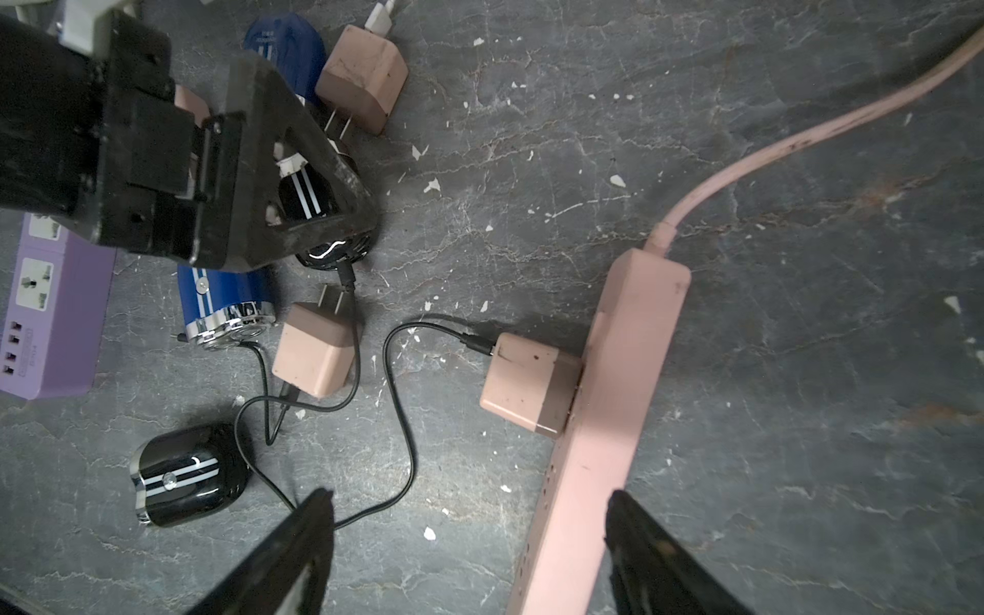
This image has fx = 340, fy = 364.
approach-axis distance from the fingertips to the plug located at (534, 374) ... 0.082 meters
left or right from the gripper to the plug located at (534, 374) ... right
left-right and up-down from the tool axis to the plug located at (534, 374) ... right: 0.030 meters / down: 0.020 meters
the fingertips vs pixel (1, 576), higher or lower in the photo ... higher
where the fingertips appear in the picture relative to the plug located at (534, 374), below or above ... below
